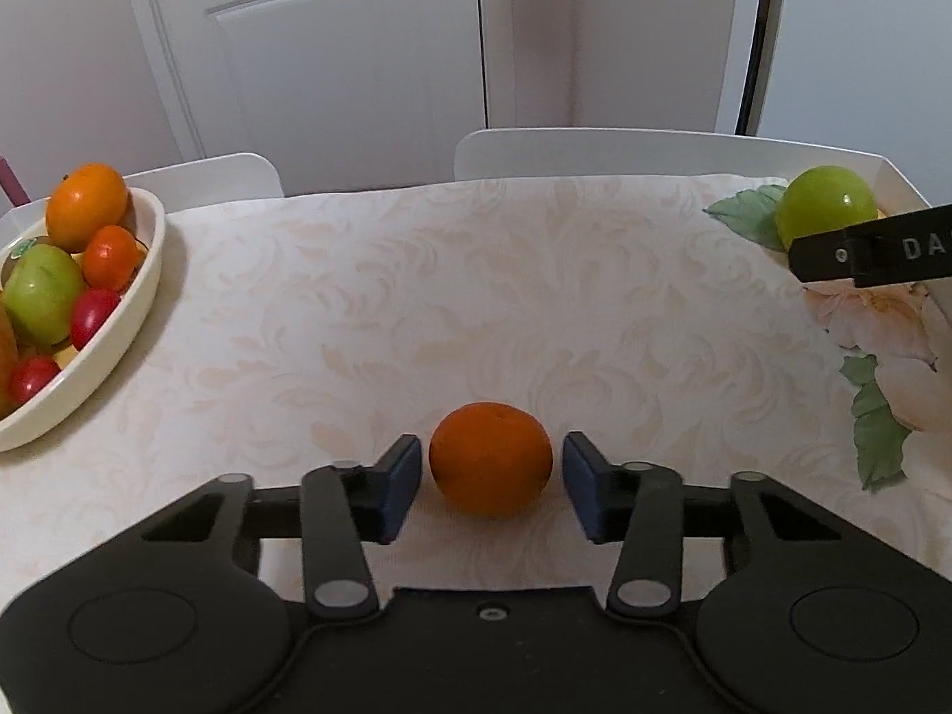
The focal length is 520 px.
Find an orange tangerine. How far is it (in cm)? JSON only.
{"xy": [490, 459], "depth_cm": 13.2}
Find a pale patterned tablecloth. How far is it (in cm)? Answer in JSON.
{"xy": [501, 294], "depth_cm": 22.2}
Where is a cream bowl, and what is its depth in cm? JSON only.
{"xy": [136, 294], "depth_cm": 19.0}
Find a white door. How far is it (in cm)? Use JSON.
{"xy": [336, 12], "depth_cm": 90.5}
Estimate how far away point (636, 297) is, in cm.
21.8
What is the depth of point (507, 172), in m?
0.268
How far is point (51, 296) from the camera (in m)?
0.183
